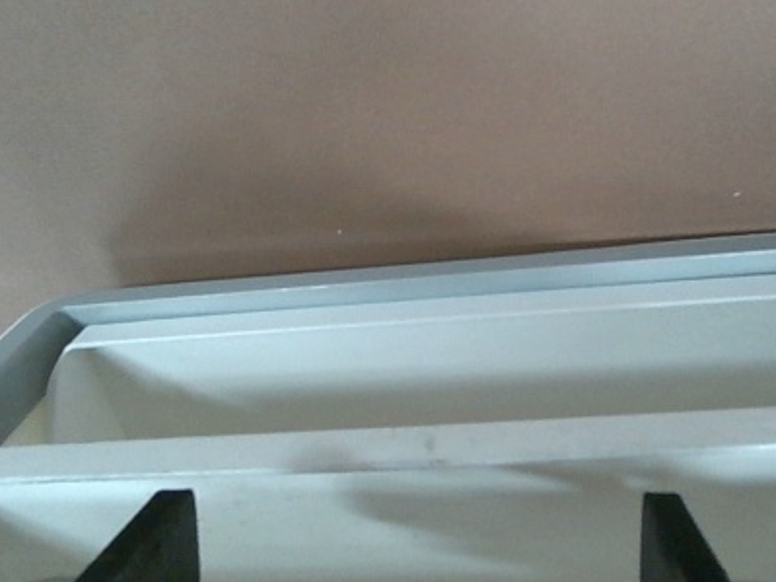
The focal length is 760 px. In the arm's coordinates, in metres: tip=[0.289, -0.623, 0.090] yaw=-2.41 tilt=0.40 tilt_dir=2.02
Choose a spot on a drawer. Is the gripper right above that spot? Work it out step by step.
Drawer: pixel (483, 444)
Going straight down, the gripper lands at: (421, 525)
Gap right in the picture ~ 0.014 m
Gap up in the picture ~ 0.020 m
Picture right, in the arm's axes = (cos(yaw), sin(yaw)) = (cos(-2.41), sin(-2.41)) = (-0.744, -0.668)
Picture up, in the arm's axes = (-sin(yaw), cos(yaw)) = (0.668, -0.744)
Move = gap right * picture right + gap up * picture up = 0.014 * (-0.744, -0.668) + 0.020 * (0.668, -0.744) = (0.003, -0.024) m
New position = tip + move = (0.289, -0.623) + (0.003, -0.024) = (0.292, -0.647) m
Length of the move = sqrt(0.003**2 + (-0.024)**2) = 0.024 m
Lined up (within 0.02 m)? 0.024 >= 0.02, so no
